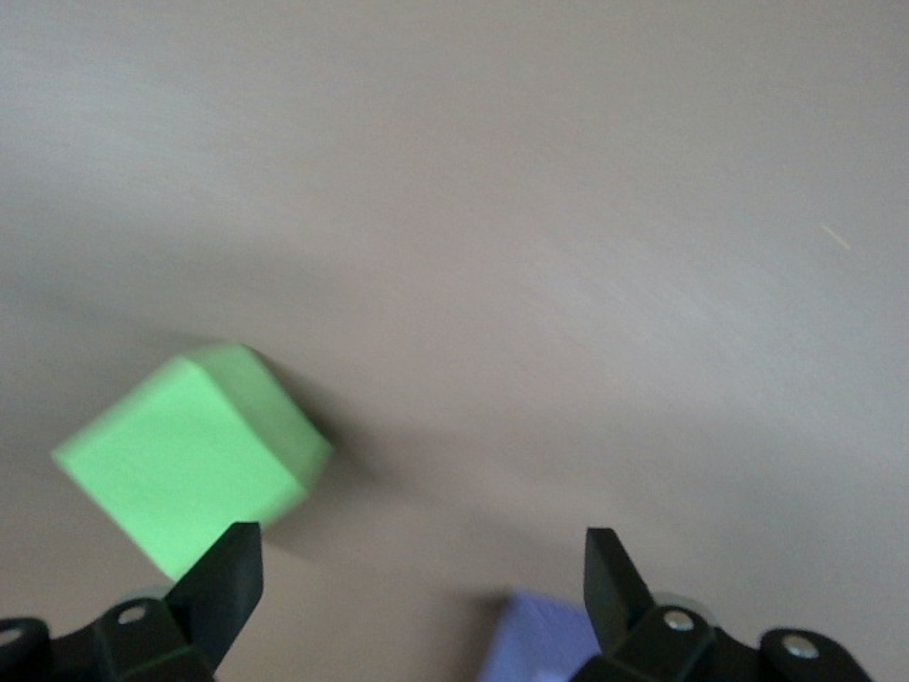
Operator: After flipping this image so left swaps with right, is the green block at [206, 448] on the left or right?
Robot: right
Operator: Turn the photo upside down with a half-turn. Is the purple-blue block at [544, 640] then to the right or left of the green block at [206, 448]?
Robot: left
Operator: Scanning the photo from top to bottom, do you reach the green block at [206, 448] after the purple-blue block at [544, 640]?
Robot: no
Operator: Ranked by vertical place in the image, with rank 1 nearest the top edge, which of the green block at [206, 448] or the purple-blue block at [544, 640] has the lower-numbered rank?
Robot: the green block
